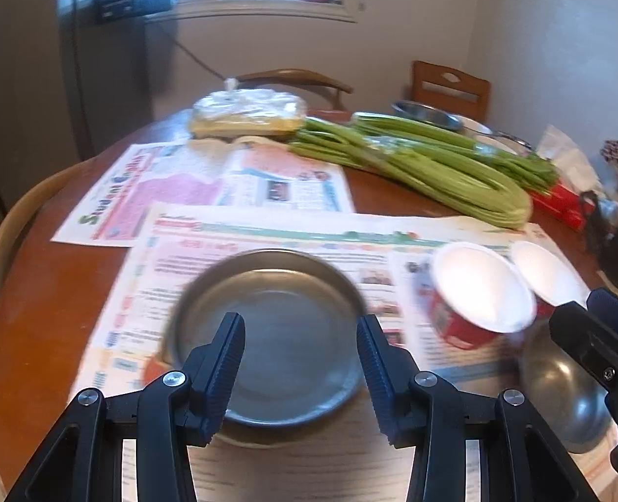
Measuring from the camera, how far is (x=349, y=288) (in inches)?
8.83

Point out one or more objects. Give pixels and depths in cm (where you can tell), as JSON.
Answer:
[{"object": "steel plate", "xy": [275, 329], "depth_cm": 21.4}, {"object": "round wooden table", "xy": [35, 314]}]

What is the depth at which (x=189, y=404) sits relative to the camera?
0.228 ft

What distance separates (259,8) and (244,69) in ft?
0.974

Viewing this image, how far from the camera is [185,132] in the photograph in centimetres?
51.1

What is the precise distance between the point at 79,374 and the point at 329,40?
140.7cm

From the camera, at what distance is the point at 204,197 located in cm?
36.0

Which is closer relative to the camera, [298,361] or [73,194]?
[298,361]

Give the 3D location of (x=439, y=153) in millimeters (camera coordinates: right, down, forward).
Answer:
(198, -147, 414)

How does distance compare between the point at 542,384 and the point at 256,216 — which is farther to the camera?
the point at 256,216

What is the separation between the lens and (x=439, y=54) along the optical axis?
1.165 metres

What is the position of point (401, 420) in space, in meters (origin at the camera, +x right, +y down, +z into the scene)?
(0.024, 0.044, 0.067)

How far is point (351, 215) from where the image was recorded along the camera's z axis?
369mm

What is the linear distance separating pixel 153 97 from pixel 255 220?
48.59 inches

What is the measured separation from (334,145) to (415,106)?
31.2cm

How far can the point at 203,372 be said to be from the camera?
0.080 metres

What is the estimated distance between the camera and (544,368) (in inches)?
8.75

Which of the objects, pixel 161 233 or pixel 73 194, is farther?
pixel 73 194
